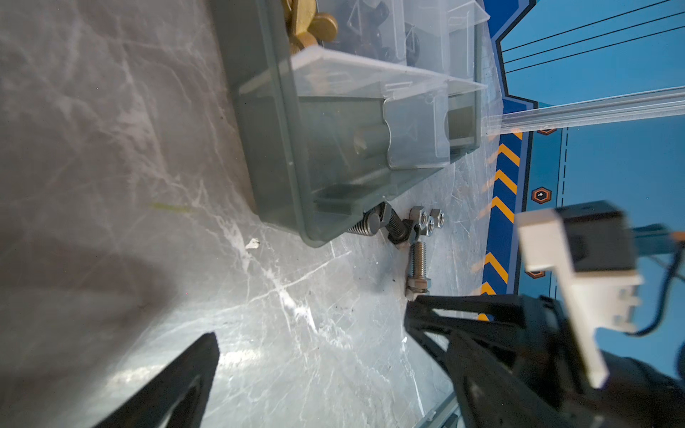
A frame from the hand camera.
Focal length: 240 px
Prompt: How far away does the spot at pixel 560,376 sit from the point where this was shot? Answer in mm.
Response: About 138 millimeters.

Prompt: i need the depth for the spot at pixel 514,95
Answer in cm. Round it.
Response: About 67 centimeters.

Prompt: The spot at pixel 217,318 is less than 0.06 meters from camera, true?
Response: No.

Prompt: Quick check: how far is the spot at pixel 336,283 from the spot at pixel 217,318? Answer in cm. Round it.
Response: About 9 centimeters.

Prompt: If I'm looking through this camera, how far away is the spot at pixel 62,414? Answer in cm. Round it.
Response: About 8 centimeters.

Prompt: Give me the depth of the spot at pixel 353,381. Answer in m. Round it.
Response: About 0.22 meters.

